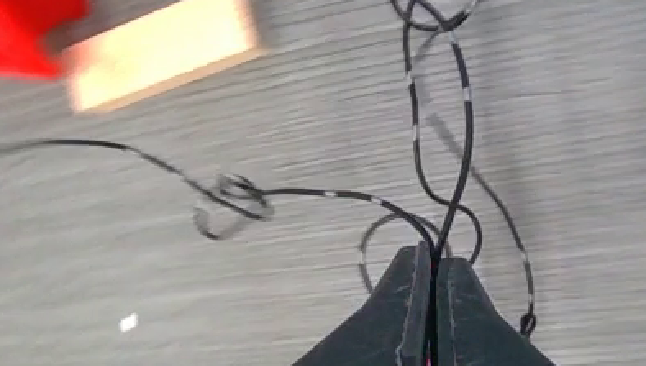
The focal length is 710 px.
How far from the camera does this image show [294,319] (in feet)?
0.861

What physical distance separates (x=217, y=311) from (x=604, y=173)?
0.494 ft

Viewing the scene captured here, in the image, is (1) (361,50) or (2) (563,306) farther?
(1) (361,50)

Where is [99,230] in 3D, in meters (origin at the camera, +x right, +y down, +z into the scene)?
(-0.086, 0.019, 0.297)

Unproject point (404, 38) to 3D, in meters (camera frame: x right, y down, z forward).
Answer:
(0.028, -0.049, 0.240)

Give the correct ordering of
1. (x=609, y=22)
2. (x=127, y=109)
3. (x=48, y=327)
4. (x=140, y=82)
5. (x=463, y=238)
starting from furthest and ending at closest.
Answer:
(x=48, y=327), (x=127, y=109), (x=140, y=82), (x=463, y=238), (x=609, y=22)

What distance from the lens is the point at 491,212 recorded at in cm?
23.0

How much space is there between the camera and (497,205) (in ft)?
0.750

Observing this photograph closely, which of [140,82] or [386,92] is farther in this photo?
[140,82]

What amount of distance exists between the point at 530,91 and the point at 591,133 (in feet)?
0.079

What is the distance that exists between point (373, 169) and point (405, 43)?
1.75 inches

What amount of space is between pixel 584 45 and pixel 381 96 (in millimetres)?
70

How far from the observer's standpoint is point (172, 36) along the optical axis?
261 mm

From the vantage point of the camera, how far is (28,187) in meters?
0.311

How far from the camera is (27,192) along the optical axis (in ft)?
1.021

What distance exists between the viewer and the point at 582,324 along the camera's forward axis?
218 mm

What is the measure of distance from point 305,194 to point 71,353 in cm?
12.4

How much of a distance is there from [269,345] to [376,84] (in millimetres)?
103

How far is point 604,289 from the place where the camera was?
0.706 ft

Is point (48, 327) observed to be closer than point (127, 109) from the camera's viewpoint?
No

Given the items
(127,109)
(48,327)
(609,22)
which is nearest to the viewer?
(609,22)

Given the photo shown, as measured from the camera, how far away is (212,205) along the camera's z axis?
0.901ft

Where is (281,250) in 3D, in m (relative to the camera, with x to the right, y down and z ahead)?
(-0.014, 0.024, 0.263)
